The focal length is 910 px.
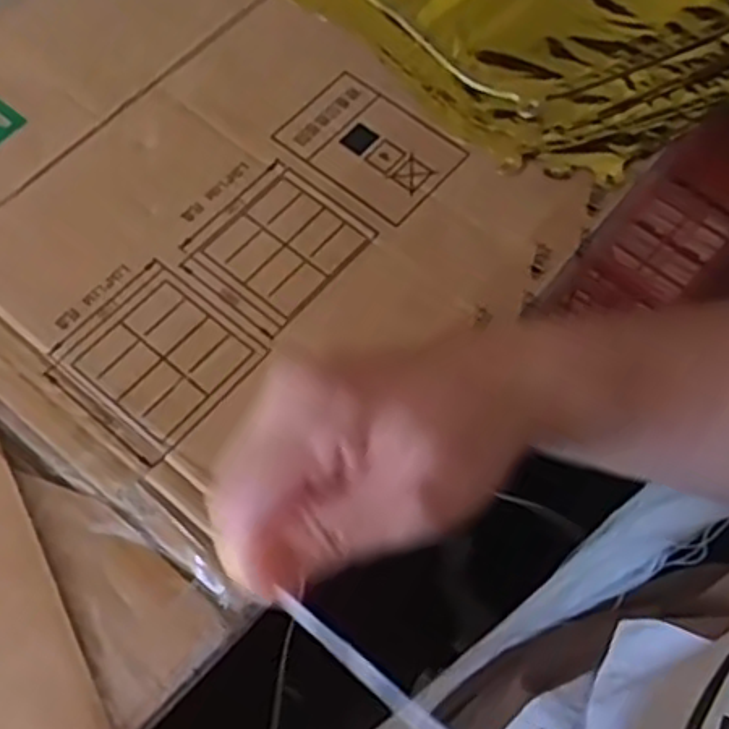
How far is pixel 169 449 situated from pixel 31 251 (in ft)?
0.43

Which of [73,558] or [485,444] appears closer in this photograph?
[485,444]

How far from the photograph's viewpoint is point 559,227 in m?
0.49

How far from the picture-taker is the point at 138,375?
1.432ft

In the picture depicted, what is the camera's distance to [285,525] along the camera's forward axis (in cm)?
25.9

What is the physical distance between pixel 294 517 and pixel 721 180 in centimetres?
88.4

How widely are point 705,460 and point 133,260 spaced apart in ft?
0.94

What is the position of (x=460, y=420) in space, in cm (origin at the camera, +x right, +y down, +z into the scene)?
(2.8, 1.7, 27.3)

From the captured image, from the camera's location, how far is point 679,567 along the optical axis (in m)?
0.59

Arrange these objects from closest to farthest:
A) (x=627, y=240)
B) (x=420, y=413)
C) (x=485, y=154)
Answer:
1. (x=420, y=413)
2. (x=485, y=154)
3. (x=627, y=240)

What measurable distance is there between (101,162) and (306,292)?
0.14 meters

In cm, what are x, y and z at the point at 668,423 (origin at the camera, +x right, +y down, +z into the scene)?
(11.4, 2.3, 35.0)

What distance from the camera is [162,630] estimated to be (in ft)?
1.26

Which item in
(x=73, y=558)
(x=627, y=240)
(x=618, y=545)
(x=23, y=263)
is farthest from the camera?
(x=627, y=240)

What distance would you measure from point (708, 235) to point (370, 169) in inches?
25.11

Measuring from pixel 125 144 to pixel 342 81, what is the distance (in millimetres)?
131

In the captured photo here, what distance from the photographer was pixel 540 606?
22.50 inches

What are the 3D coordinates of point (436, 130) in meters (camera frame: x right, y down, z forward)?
(0.040, -0.132, 0.518)

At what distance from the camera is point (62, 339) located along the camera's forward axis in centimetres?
44.1

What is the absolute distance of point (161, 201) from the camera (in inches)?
18.96

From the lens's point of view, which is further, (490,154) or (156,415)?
(490,154)

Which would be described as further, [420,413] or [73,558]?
[73,558]

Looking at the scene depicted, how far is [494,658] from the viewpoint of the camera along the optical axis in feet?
1.77
